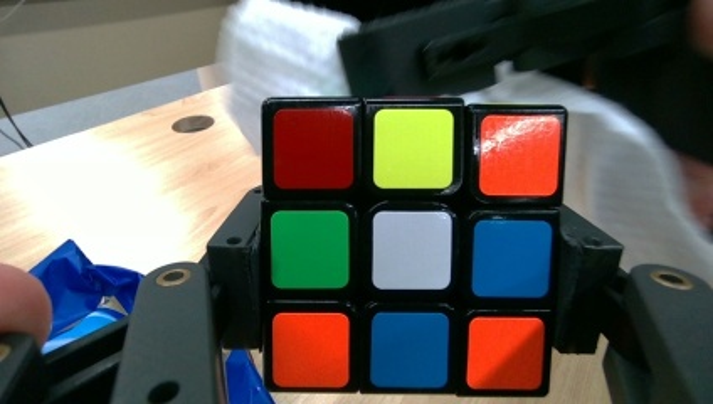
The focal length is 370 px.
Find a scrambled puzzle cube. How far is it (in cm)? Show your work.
Pixel: (412, 182)
Opposite edges: (261, 241), (555, 249)
Apparent size = sqrt((555 - 261)**2 + (249 - 241)**2) = 294 px
Real size ~ 5.7 cm
Depth = focal length * real size / apparent size = 370 * 5.7 / 294 = 7.2 cm
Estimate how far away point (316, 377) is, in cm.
7.4
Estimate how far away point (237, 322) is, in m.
0.07
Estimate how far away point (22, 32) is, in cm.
116.9
